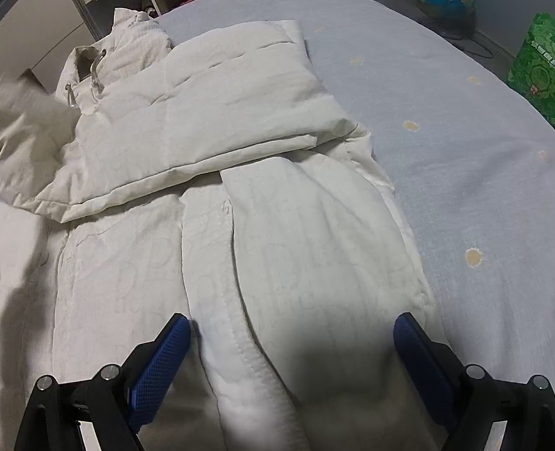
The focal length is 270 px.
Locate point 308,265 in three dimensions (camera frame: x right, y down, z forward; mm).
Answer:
(12, 16, 103)

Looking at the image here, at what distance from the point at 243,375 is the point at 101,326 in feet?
0.32

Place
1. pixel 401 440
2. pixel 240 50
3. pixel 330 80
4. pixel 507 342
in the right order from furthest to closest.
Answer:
pixel 330 80 > pixel 240 50 > pixel 507 342 > pixel 401 440

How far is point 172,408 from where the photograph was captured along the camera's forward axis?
87 millimetres

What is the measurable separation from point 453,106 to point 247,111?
17.6 cm

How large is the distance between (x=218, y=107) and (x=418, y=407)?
0.20m

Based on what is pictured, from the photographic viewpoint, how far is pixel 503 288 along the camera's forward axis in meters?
0.11

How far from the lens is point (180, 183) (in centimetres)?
15.6

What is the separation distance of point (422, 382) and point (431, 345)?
0.01 meters

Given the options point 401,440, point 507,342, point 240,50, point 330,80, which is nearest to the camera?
point 401,440

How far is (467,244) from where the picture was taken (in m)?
0.12

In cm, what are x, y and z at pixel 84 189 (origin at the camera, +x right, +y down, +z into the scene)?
(-16.2, -3.3, 17.9)

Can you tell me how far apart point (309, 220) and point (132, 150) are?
0.15 m

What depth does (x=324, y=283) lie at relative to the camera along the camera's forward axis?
0.10 metres

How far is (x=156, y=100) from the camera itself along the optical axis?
0.645ft

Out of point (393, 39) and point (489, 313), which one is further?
point (393, 39)

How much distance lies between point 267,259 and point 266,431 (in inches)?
2.73

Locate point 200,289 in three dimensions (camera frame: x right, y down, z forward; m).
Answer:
(-0.035, 0.028, 0.115)

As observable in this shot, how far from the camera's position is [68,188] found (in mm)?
192

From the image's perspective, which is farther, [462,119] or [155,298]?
[462,119]

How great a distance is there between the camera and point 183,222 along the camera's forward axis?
0.15 m

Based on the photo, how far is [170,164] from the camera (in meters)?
0.15

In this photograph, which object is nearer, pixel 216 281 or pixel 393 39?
pixel 216 281
